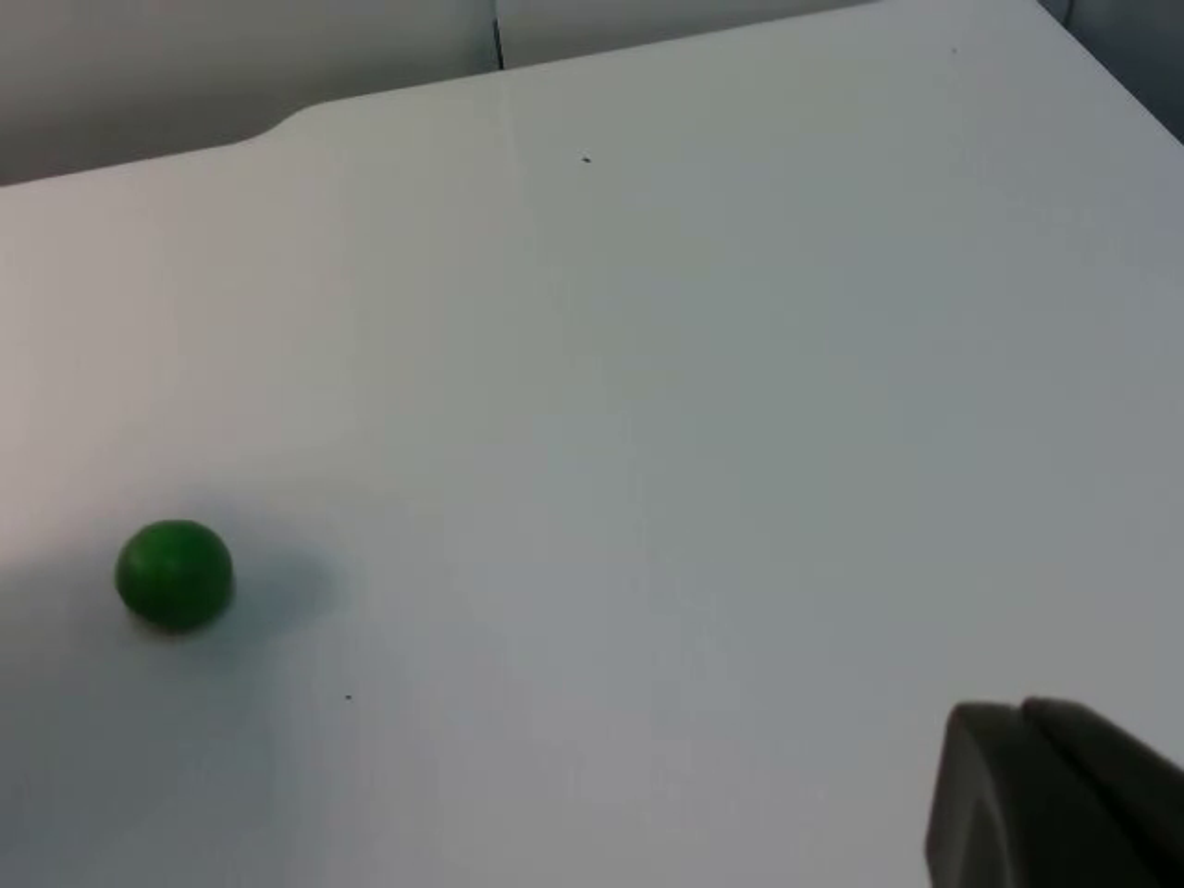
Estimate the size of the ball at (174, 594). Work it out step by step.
True span ≈ 4.8 cm
Opposite edges: (174, 520), (174, 635)
Span in pixels = 635 - 520 = 115 px
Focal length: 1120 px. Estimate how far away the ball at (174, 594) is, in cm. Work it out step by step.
Distance = focal length · true span / span in pixels = 1120 · 4.8 / 115 = 46.7 cm
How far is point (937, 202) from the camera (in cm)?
61.8
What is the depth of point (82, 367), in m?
0.584
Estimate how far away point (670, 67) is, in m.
0.732
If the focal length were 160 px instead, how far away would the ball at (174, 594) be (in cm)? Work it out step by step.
Distance = focal length · true span / span in pixels = 160 · 4.8 / 115 = 6.7 cm
